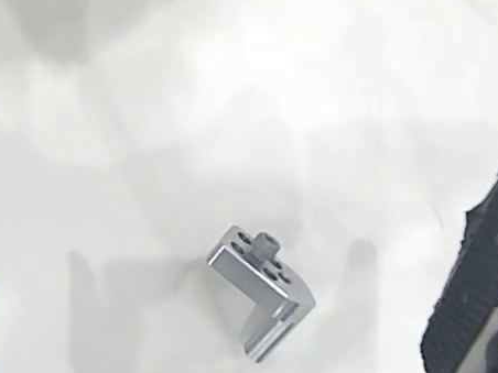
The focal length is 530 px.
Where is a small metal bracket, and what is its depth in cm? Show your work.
Pixel: (242, 260)
Edge pixels: (223, 237), (285, 333)
Span in the image = sqrt((285 - 223)^2 + (333 - 237)^2) = 114 px
True span: about 4.3 cm
Depth = focal length * true span / span in the image = 530 * 4.3 / 114 = 20.0 cm
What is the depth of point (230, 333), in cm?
21.1
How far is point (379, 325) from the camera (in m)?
0.207
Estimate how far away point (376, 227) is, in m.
0.209
